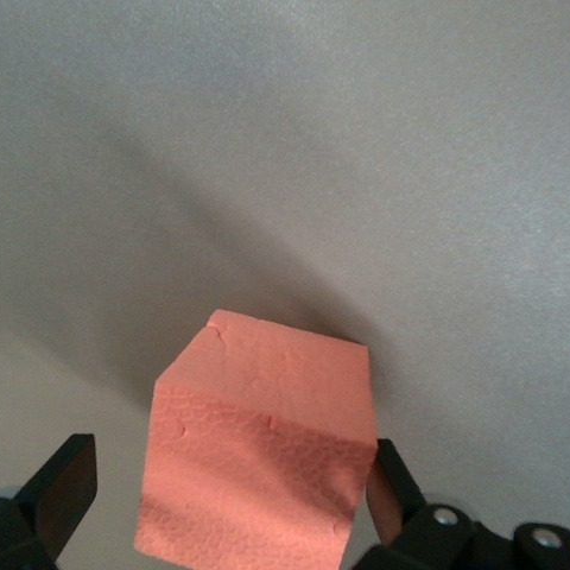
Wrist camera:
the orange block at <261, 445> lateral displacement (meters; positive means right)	0.011
